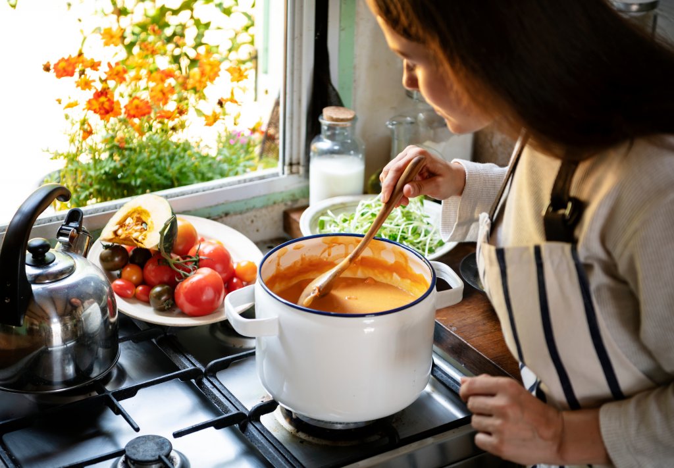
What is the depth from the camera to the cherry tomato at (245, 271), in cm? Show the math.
Opposite edges: (246, 260), (246, 282)
Real span across the line of sight ≈ 3.8 cm
Apparent span = 282 − 260 = 22 px
Focal length ≈ 750 px
Depth = focal length × real span ÷ apparent span = 750 × 3.8 ÷ 22 = 129.5 cm
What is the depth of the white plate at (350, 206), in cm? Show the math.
Opposite edges: (301, 214), (456, 244)
Real span across the line of sight ≈ 30.5 cm
Apparent span = √((456 − 301)² + (244 − 214)²) = 158 px
Depth = focal length × real span ÷ apparent span = 750 × 30.5 ÷ 158 = 144.8 cm
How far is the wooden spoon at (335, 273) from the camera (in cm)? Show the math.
Opposite edges: (424, 161), (304, 306)
Real span across the line of sight ≈ 24.5 cm
Apparent span = √((424 − 304)² + (306 − 161)²) = 188 px
Depth = focal length × real span ÷ apparent span = 750 × 24.5 ÷ 188 = 97.7 cm
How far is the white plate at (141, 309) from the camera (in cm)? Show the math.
Opposite edges: (88, 257), (262, 257)
Real span across the line of sight ≈ 28.8 cm
Apparent span = 262 − 88 = 174 px
Depth = focal length × real span ÷ apparent span = 750 × 28.8 ÷ 174 = 124.1 cm
